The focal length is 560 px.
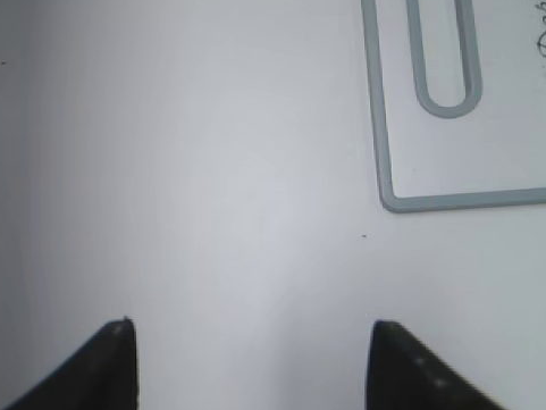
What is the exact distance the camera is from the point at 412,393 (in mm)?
95

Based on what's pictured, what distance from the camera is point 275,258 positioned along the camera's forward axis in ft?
1.157

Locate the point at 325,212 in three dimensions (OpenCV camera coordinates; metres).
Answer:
(0.033, 0.005, 0.356)

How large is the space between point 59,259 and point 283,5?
227 mm

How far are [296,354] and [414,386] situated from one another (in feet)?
0.836

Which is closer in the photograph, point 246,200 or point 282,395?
point 282,395

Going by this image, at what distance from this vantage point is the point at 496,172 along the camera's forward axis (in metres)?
0.346

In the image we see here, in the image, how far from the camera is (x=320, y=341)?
34.2cm

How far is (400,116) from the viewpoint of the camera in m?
0.356

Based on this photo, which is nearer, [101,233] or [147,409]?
[147,409]

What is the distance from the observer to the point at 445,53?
364 millimetres

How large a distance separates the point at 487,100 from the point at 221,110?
0.546 feet

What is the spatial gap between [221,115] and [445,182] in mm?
148

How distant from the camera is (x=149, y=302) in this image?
353 mm

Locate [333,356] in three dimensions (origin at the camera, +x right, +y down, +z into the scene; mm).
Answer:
(36, 92, 340)

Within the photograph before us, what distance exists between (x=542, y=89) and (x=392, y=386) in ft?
0.994

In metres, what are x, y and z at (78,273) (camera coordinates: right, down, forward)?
(-0.128, 0.045, 0.360)

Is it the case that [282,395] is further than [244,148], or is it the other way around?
[244,148]

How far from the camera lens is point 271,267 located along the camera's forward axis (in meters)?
0.352

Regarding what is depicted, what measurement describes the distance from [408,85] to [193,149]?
5.63 inches

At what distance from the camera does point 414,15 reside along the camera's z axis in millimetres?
367
